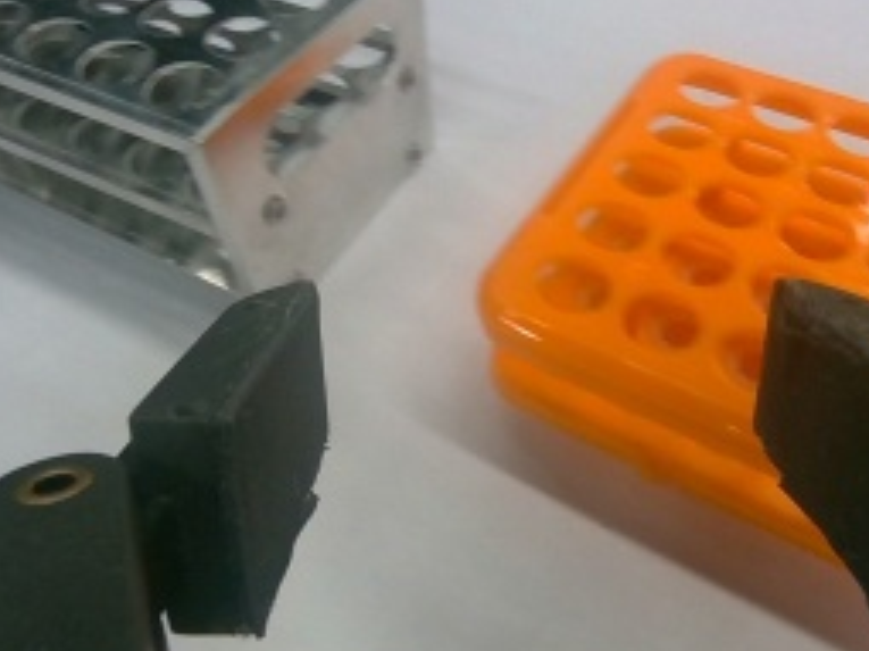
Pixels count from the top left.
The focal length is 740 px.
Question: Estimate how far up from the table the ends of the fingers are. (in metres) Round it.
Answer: 0.09 metres

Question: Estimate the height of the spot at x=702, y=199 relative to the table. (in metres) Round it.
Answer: 0.05 metres

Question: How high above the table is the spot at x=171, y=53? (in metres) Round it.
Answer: 0.07 metres

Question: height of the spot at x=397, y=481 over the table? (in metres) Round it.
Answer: 0.00 metres

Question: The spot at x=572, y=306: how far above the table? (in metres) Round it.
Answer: 0.05 metres

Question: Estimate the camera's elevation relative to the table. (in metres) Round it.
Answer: 0.18 metres

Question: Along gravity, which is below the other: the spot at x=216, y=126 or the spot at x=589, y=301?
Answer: the spot at x=589, y=301

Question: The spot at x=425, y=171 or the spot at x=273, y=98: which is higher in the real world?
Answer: the spot at x=273, y=98

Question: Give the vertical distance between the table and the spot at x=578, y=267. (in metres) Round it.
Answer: 0.05 metres

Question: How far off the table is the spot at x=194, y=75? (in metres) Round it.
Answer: 0.07 metres

